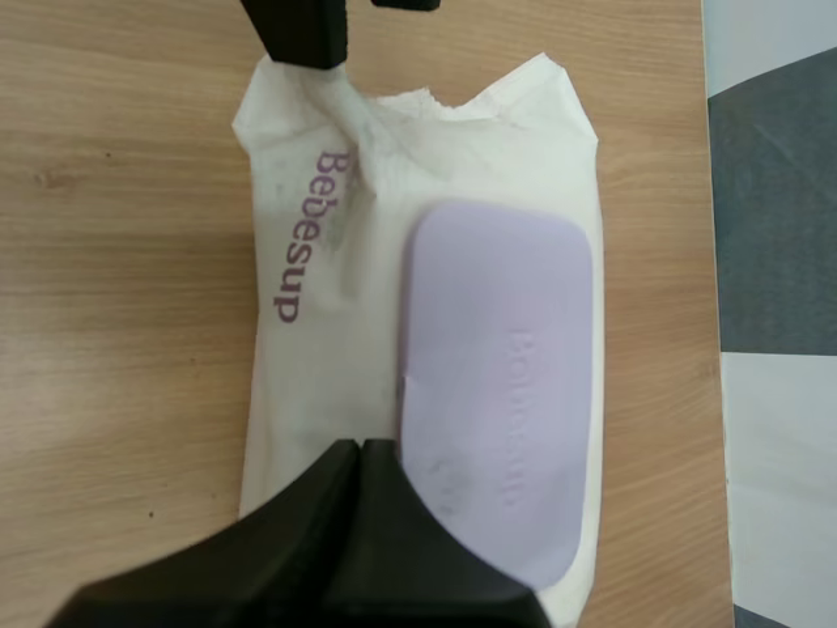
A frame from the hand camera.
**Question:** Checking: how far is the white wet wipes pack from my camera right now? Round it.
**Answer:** around 12 cm

